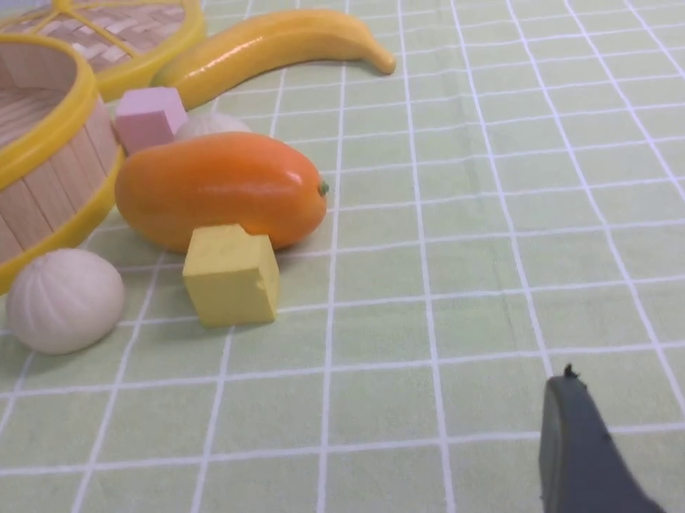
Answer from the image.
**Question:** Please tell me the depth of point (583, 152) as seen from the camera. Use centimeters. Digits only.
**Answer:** 38.1

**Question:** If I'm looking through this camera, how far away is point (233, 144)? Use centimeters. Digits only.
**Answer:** 32.9

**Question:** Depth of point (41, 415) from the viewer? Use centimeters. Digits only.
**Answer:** 29.1

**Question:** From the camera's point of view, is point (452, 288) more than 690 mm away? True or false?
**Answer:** False

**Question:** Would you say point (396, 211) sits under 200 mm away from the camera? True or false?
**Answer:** False

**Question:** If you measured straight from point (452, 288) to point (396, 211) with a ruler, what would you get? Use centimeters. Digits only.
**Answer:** 7.1

